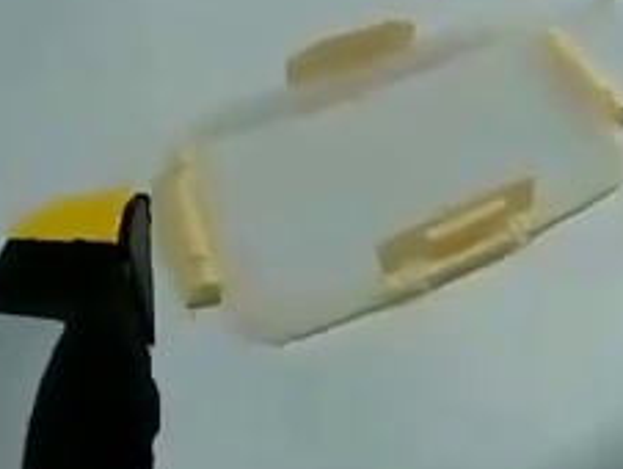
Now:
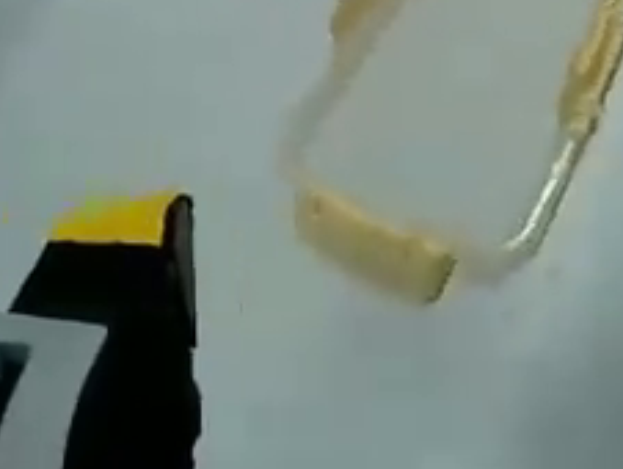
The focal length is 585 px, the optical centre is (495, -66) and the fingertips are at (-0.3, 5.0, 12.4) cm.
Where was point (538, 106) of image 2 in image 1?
[367, 238]
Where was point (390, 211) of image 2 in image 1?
[223, 230]
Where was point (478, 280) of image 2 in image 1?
[237, 327]
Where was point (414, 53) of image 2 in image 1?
[341, 131]
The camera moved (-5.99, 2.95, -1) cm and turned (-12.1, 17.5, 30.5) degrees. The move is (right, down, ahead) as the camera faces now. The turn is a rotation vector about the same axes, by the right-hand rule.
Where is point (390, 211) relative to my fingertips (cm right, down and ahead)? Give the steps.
Match in image 1: (223, 230)
Lens distortion: significant, but it mostly cancels in the depth
Without the rotation = (223, 230) rotated by (12.1, -17.5, -30.5) degrees = (202, 269)
Parallax in x = 202 − 390 = -188 px
Pixels from centre = 202 − 495 = -293 px
Depth = (focal length × move right − pixels from centre × move ahead) ÷ parallax = (585 × (-5.99) − (-293) × (-1)) ÷ (-188) = (-3504.15 − 293) ÷ (-188) = -3797.15 ÷ (-188) = 20.2 cm
Right of the camera ≈ -4.0 cm
Down from the camera ≈ 10.5 cm
Offset = (right, down, depth) − fingertips = (-4.0, 10.5, 20.2) − (-0.3, 5.0, 12.4) = (-3.7, 5.5, 7.8) cm
Between the fingers? no
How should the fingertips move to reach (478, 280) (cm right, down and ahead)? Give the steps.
Match in image 1: (237, 327)
Lens distortion: significant, but it mostly cancels in the depth
Without the rotation = (237, 327) rotated by (12.1, -17.5, -30.5) degrees = (272, 325)
Parallax in x = 272 − 478 = -206 px
Pixels from centre = 272 − 495 = -223 px
Depth = (focal length × move right − pixels from centre × move ahead) ÷ parallax = (585 × (-5.99) − (-223) × (-1)) ÷ (-206) = (-3504.15 − 223) ÷ (-206) = -3727.15 ÷ (-206) = 18.1 cm
Right of the camera ≈ -0.6 cm
Down from the camera ≈ 12.2 cm
Offset = (right, down, depth) − fingertips = (-0.6, 12.2, 18.1) − (-0.3, 5.0, 12.4) = (-0.3, 7.2, 5.7) cm
Between the fingers? no
